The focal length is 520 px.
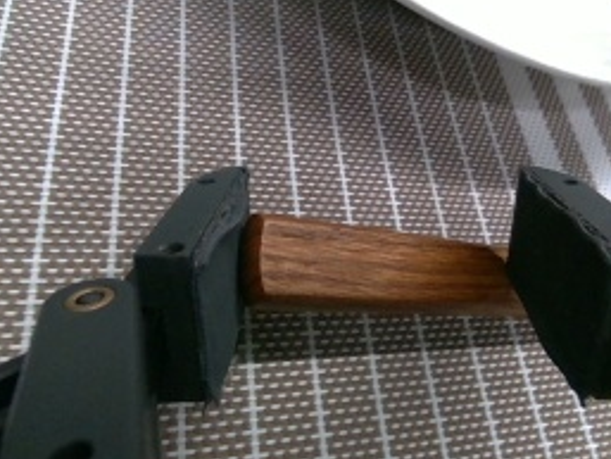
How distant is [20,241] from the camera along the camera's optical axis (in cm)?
9.9

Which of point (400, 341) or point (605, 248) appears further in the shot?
point (400, 341)

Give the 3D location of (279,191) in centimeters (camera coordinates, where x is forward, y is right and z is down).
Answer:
(11.9, -0.6, -0.9)

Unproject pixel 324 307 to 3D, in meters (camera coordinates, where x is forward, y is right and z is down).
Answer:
(0.089, 0.003, 0.013)

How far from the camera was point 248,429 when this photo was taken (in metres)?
0.095

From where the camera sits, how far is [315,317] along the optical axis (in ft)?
0.356

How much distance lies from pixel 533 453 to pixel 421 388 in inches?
1.13

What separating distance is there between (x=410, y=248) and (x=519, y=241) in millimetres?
22

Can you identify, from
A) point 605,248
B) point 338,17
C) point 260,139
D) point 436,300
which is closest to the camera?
point 605,248

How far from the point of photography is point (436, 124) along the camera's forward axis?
0.144 meters

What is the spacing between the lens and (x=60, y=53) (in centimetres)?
11.9

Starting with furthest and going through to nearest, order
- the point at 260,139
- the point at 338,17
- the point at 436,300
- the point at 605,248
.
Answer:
the point at 338,17
the point at 260,139
the point at 436,300
the point at 605,248

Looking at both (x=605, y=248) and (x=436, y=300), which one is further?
(x=436, y=300)

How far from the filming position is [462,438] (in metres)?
0.105

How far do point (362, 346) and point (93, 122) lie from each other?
2.92 inches

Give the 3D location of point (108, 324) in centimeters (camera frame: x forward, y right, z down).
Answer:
(6.6, -2.4, 1.2)

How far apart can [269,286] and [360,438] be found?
0.038 meters

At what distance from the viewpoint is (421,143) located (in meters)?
0.139

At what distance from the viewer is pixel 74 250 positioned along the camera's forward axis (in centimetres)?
10.1

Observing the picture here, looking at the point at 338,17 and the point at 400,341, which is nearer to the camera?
the point at 400,341

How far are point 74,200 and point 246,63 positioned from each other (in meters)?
0.056

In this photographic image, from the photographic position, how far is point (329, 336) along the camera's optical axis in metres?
0.107

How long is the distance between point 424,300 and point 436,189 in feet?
0.159
